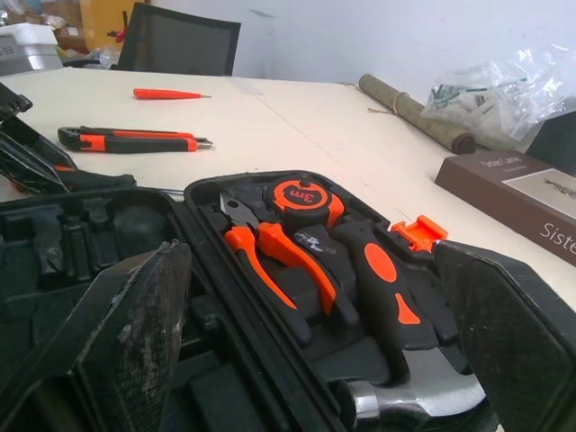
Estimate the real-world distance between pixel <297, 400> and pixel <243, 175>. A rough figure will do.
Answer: approximately 20 centimetres
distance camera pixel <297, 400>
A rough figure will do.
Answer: approximately 15 centimetres
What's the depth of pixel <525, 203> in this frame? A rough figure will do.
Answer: approximately 38 centimetres
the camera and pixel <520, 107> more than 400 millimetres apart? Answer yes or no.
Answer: yes
